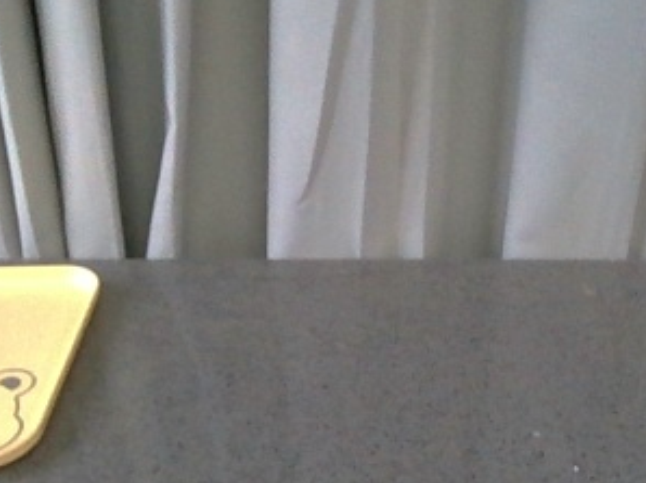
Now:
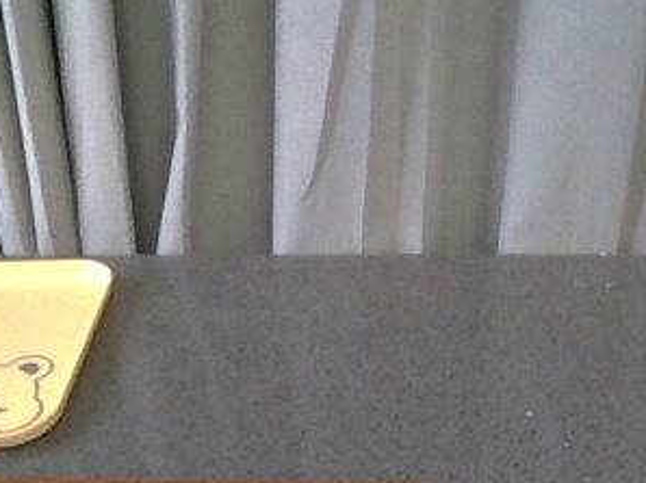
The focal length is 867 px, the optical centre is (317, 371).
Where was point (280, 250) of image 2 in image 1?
[275, 254]
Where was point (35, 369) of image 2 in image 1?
[16, 384]
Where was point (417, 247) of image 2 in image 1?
[418, 253]
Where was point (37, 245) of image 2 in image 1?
[22, 249]
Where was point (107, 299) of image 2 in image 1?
[93, 308]
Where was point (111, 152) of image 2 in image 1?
[98, 154]
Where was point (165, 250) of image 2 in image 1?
[156, 254]
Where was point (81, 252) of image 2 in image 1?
[67, 256]
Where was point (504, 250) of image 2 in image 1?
[509, 255]
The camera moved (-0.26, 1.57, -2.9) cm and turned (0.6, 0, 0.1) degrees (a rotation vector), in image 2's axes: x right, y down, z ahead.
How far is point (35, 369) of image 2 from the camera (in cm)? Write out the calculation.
In image 1: (16, 384)
Lens distortion: small
With the camera's turn undone = (16, 384) rotated by (-0.6, 0, -0.1) degrees = (16, 394)
Parallax in y = 394 - 369 = 25 px
Pixels from centre = 394 - 371 = 23 px
Depth = (focal length * move down - pixels from centre * move ahead) / parallax = (867 * 1.57 - 23 * (-2.9)) / 25 = (1361.19 - (-66.7)) / 25 = 1427.89 / 25 = 57.1 cm
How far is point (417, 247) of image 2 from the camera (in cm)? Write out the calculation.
In image 1: (418, 253)
Lens distortion: small
With the camera's turn undone = (418, 253) rotated by (-0.6, 0, -0.1) degrees = (418, 262)
Parallax in y = 262 - 247 = 15 px
Pixels from centre = 262 - 371 = -109 px
Depth = (focal length * move down - pixels from centre * move ahead) / parallax = (867 * 1.57 - (-109) * (-2.9)) / 15 = (1361.19 - 316.1) / 15 = 1045.09 / 15 = 69.7 cm
